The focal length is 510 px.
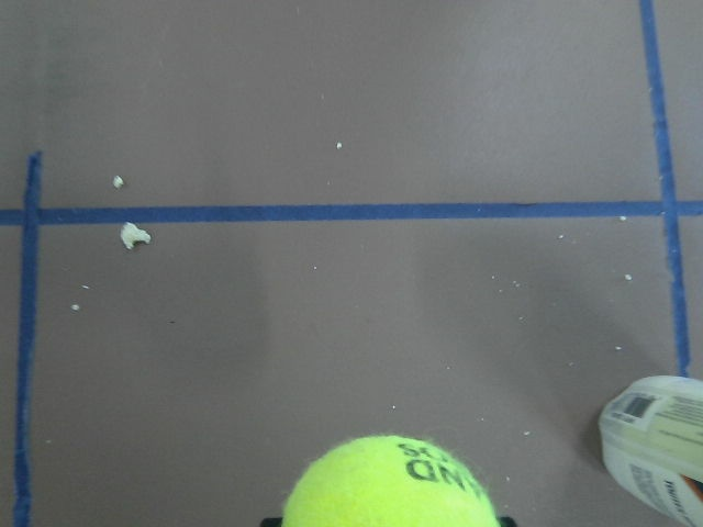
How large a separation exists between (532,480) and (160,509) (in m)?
0.219

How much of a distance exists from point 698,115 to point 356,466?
0.346 metres

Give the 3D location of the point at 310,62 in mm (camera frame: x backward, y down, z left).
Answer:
(-324, -130, 26)

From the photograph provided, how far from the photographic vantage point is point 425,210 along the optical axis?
0.320m

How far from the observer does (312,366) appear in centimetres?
30.6

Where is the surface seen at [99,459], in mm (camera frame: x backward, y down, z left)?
(-293, 111, 145)

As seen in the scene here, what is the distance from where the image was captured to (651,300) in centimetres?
32.4

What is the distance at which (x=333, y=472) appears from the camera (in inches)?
4.99

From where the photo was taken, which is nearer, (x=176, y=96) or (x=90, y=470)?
(x=90, y=470)

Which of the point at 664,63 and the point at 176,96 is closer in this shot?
the point at 176,96

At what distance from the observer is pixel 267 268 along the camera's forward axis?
31.0 centimetres

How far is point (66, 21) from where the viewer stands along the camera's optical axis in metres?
0.316

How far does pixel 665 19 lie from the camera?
343 mm

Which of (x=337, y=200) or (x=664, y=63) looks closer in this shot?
(x=337, y=200)

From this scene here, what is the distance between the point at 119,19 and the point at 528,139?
0.270m

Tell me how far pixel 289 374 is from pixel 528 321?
0.151 meters

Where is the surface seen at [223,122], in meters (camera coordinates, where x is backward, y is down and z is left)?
(-0.317, -0.089, 0.080)

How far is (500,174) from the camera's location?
325mm

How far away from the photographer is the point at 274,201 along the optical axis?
1.032 ft

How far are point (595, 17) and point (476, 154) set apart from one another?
12.8cm

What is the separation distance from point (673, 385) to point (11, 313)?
373mm
